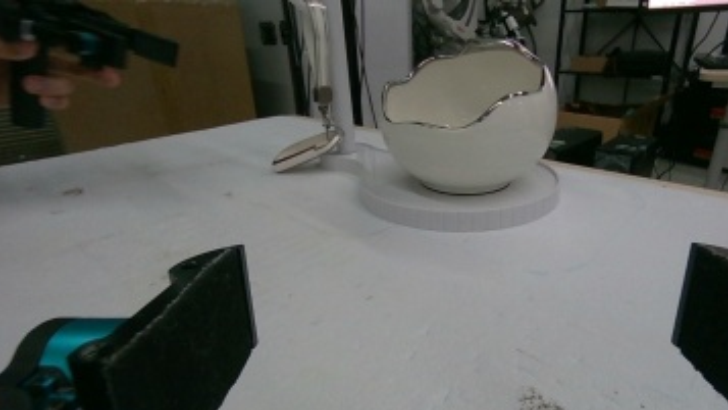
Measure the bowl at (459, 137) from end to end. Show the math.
Actual span ~ 12.1 cm
Edge pixels: (390, 151), (553, 91)
Span in the image = sqrt((553 - 390)**2 + (151 - 91)**2) = 174 px
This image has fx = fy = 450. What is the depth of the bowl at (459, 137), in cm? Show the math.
Distance from the camera = focal length * actual span / span in the image = 450 * 12.1 / 174 = 31.3 cm
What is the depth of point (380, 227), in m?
0.320
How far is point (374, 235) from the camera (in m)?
0.309
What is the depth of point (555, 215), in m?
0.331
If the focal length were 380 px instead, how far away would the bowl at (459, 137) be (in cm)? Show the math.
Distance from the camera = focal length * actual span / span in the image = 380 * 12.1 / 174 = 26.4 cm
